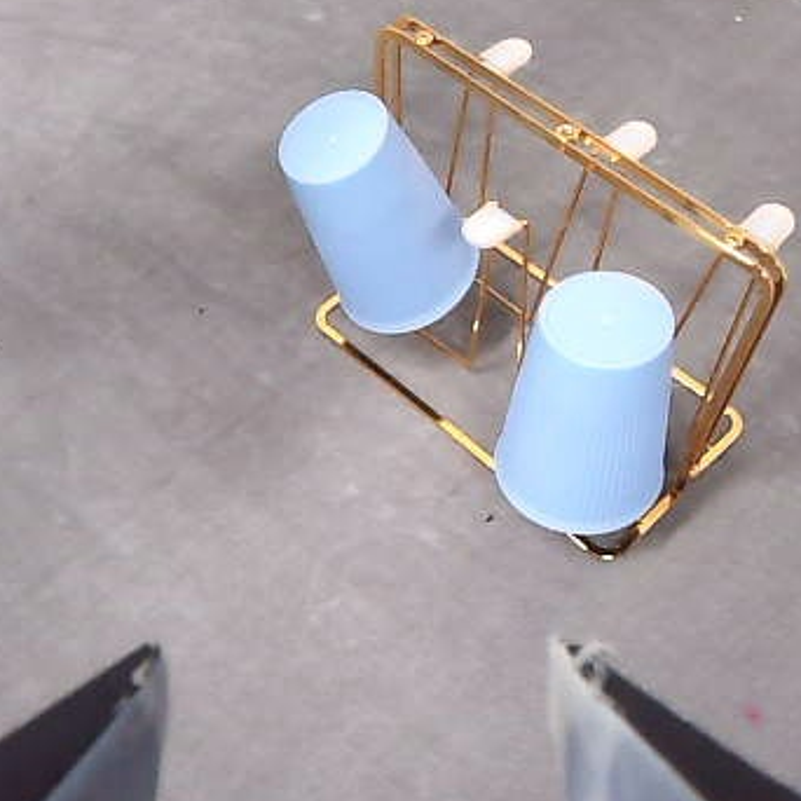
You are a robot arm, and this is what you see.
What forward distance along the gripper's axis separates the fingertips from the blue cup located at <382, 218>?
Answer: 345 millimetres
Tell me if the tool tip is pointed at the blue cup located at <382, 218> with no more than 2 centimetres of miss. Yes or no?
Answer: yes
